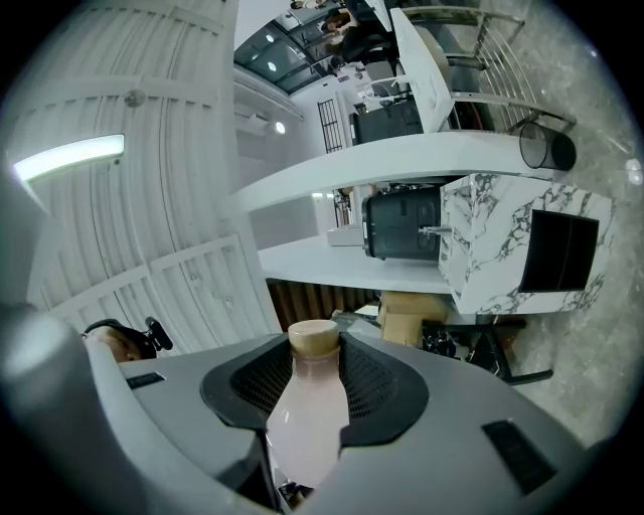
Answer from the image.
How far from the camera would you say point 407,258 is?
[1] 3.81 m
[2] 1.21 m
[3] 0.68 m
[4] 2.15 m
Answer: [2]
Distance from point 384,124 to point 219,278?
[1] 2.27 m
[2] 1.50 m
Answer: [1]
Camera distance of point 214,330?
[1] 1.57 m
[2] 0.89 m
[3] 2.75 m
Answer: [1]
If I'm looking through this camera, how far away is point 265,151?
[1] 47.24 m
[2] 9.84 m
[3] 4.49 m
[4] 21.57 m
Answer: [3]
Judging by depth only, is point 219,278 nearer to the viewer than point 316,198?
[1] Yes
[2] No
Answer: [1]
